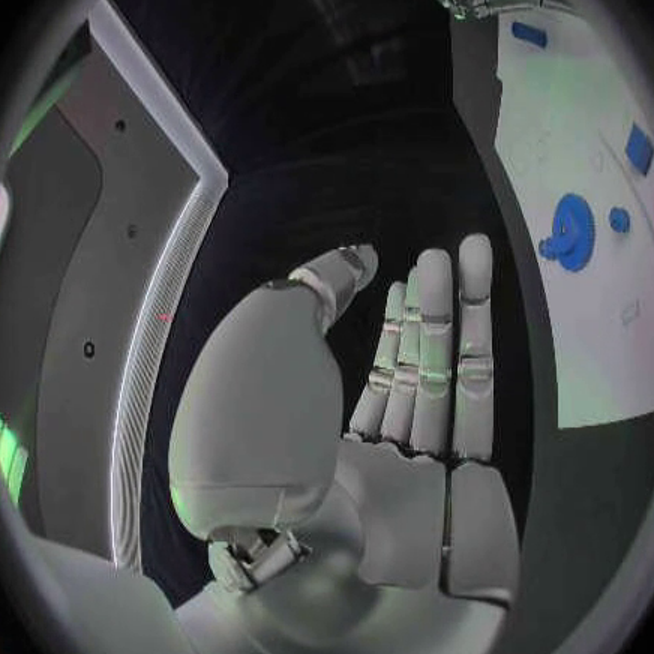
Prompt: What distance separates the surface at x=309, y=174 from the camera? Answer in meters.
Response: about 0.956 meters

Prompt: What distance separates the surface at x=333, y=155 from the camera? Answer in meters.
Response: about 0.909 meters

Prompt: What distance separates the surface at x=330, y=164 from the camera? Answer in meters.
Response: about 0.899 meters

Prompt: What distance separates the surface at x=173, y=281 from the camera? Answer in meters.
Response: about 1.362 meters

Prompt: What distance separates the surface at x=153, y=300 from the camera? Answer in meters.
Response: about 1.256 meters

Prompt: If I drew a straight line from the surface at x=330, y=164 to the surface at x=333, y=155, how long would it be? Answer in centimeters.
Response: about 5.8 centimeters

